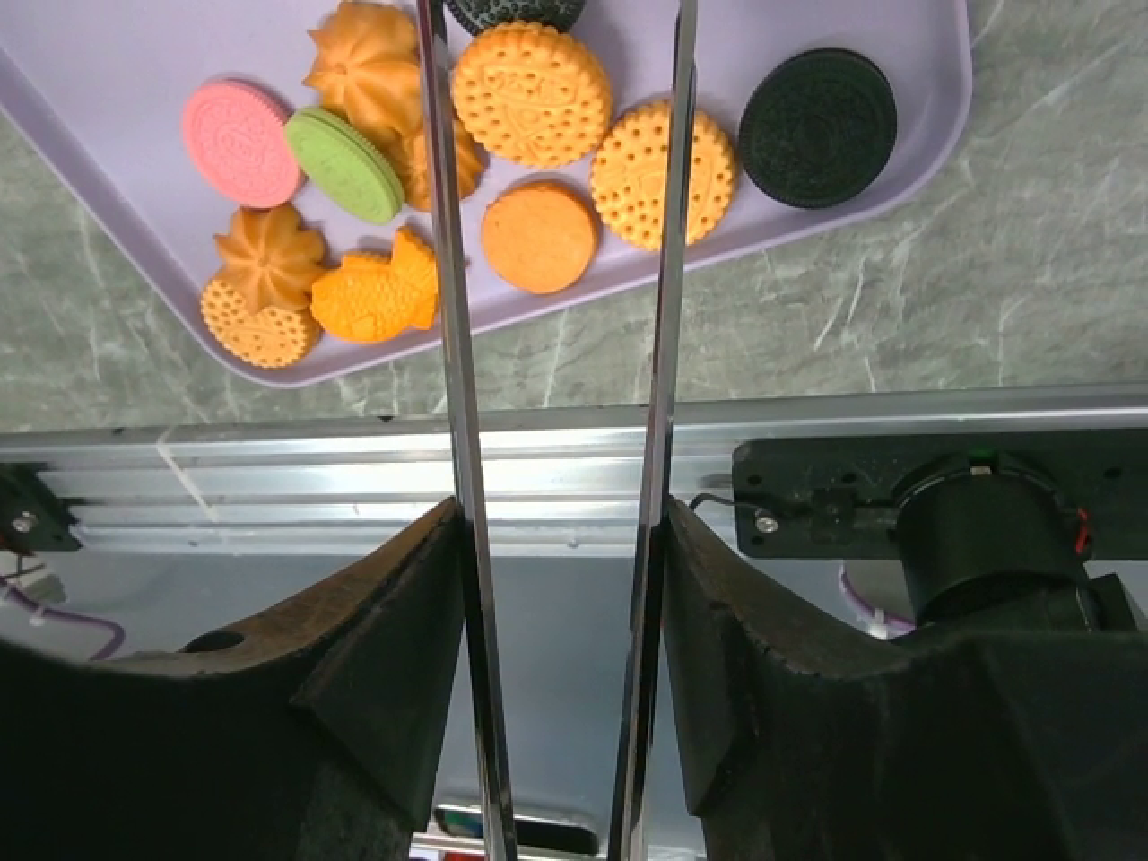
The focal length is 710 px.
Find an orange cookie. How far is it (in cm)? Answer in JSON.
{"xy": [531, 88], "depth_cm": 20.8}
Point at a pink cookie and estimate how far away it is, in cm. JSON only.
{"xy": [234, 124], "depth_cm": 24.6}
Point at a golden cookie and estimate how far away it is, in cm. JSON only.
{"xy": [269, 339], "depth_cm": 30.0}
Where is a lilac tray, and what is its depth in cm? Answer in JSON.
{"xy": [97, 76], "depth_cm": 24.8}
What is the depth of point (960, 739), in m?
0.03
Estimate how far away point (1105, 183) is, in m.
0.22
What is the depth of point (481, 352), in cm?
30.5
